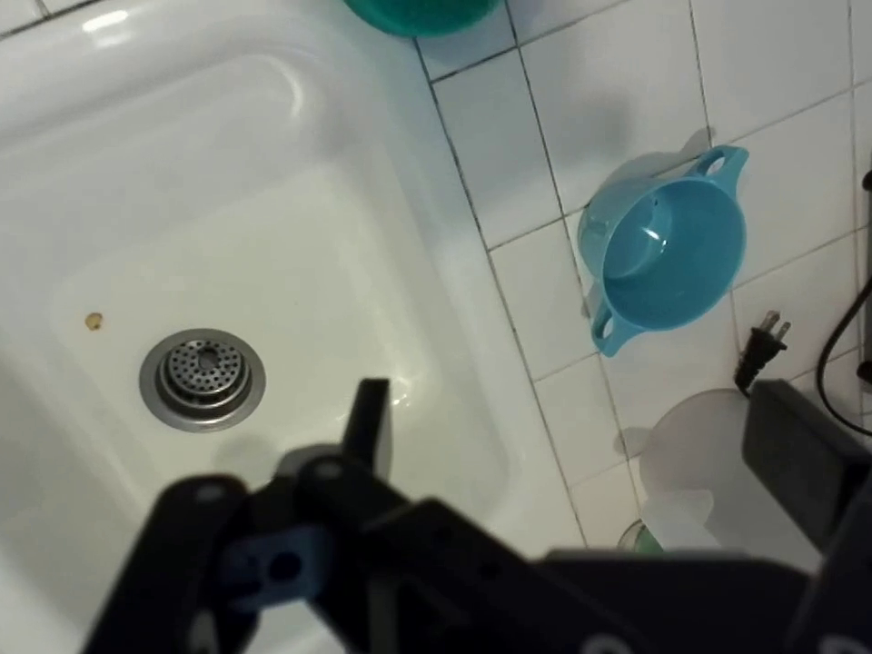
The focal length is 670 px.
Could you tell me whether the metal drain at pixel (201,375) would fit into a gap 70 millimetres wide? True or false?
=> False.
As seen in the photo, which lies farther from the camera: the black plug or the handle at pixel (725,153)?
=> The black plug.
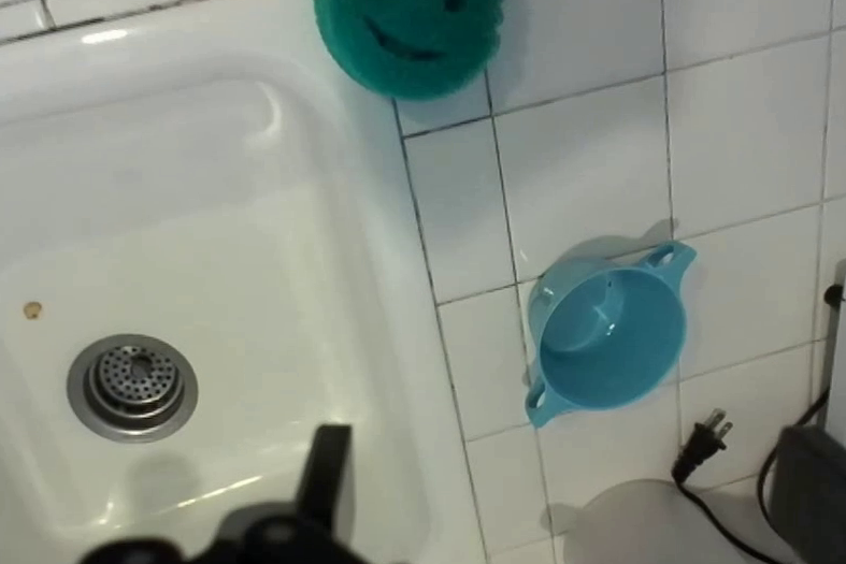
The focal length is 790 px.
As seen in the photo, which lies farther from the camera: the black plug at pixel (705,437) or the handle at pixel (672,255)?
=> The black plug.
